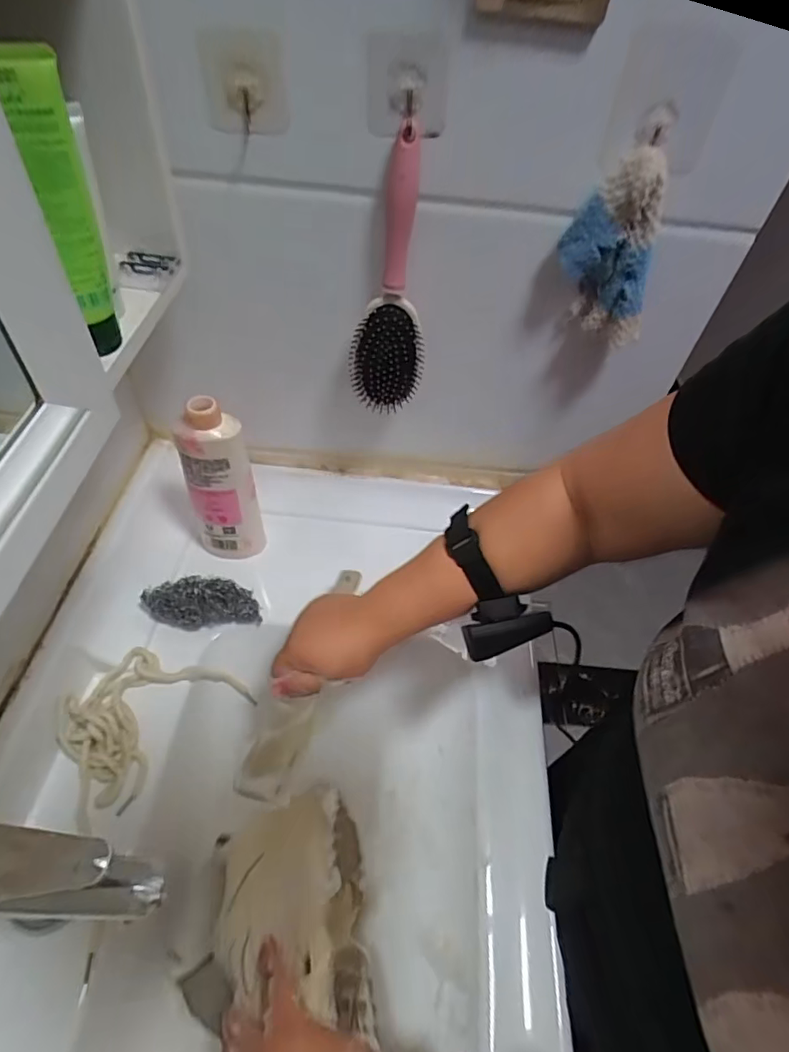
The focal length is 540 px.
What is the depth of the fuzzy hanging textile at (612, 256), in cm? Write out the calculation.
Edge pixels: (648, 143), (610, 341)
True size ≈ 16.8 cm
Apparent size = √((648 - 610)² + (341 - 143)²) = 202 px
Depth = focal length × true size / apparent size = 540 × 16.8 / 202 = 44.9 cm
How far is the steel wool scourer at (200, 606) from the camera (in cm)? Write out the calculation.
Edge pixels: (141, 607), (254, 596)
True size ≈ 11.7 cm
Apparent size = √((254 - 141)² + (607 - 596)²) = 114 px
Depth = focal length × true size / apparent size = 540 × 11.7 / 114 = 55.4 cm
